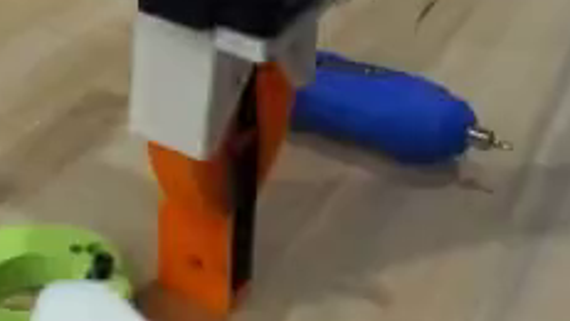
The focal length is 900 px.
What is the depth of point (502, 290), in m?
0.427
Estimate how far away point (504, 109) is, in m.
0.569
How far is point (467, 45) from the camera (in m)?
0.644
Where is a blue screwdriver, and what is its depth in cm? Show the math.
Pixel: (371, 104)
Edge pixels: (392, 156), (416, 78)
Size in pixels = sqrt((416 - 392)^2 + (156 - 78)^2) = 82 px
Actual size ≈ 4.5 cm
Depth = focal length * actual size / size in pixels = 900 * 4.5 / 82 = 49.4 cm
